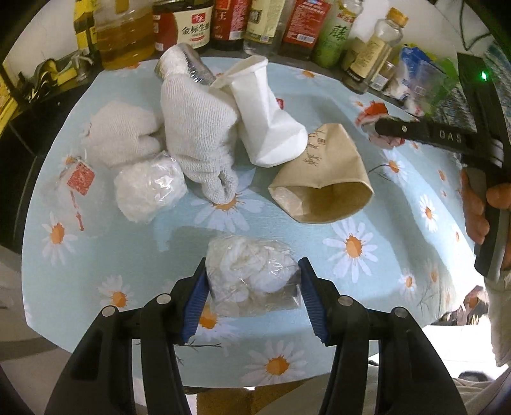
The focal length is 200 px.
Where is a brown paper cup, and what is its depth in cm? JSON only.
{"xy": [323, 179], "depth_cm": 13.3}
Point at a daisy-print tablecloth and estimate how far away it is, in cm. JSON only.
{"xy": [134, 255], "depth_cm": 13.8}
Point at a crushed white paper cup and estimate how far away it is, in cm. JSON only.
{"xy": [265, 121], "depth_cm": 11.2}
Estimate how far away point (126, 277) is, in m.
0.131
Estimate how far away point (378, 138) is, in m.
0.177
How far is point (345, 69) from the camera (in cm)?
27.7
